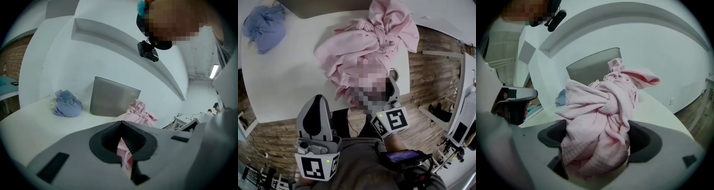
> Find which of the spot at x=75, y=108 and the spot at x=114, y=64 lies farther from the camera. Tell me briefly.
the spot at x=114, y=64
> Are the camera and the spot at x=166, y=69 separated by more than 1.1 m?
no
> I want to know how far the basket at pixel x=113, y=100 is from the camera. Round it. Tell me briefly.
About 0.35 m from the camera.
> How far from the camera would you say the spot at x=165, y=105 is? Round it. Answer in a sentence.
I'd say 1.17 m.
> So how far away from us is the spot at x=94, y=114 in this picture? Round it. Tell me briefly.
Looks like 0.33 m.
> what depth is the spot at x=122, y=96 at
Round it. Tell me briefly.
Estimated at 0.37 m.
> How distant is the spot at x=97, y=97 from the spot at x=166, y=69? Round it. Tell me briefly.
Straight line: 1.01 m.
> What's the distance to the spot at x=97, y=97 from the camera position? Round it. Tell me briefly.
Depth: 0.31 m.
